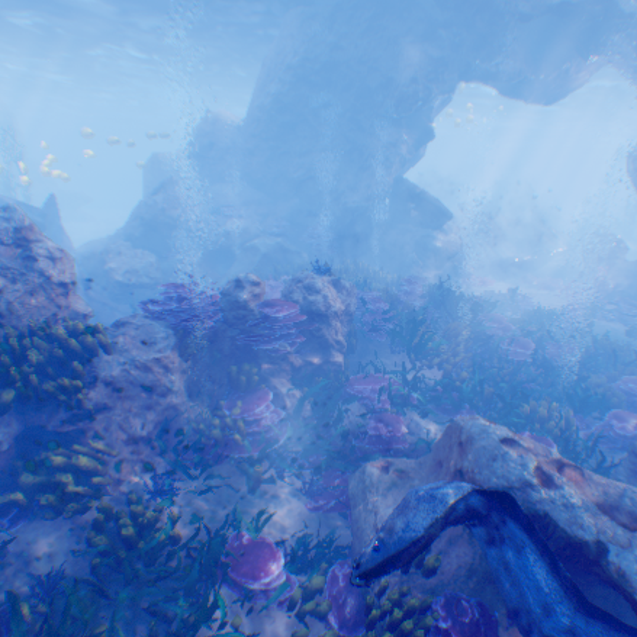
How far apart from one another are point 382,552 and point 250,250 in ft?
55.3

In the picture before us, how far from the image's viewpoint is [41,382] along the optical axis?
791 cm

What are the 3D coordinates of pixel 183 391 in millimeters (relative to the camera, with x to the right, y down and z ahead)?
(-2408, 1329, 8846)

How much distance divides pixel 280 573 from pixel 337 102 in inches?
823

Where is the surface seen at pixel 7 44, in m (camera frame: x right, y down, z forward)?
(-19.71, -17.66, 32.84)

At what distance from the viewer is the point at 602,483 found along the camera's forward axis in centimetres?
585

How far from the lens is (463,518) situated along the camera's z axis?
516 cm

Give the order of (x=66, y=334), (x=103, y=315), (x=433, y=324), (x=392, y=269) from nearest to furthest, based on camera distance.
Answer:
(x=66, y=334) → (x=433, y=324) → (x=103, y=315) → (x=392, y=269)

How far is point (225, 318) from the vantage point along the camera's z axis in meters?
9.65

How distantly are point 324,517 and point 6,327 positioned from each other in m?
5.96

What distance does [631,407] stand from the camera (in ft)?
38.6

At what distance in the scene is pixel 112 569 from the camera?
683 centimetres

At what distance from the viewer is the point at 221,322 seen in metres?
9.79

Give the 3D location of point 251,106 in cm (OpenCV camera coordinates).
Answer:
(-319, -1060, 2393)

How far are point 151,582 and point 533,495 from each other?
16.7 ft

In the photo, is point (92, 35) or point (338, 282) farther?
point (92, 35)

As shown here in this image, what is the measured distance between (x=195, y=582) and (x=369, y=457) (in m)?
3.68

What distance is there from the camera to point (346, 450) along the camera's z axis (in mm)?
9368

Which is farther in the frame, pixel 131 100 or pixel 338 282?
pixel 131 100

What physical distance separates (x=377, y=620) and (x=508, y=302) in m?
17.6

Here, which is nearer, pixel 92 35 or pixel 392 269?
pixel 392 269

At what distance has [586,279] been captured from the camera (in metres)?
22.8

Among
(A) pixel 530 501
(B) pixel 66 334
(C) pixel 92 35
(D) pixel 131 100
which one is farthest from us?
(D) pixel 131 100
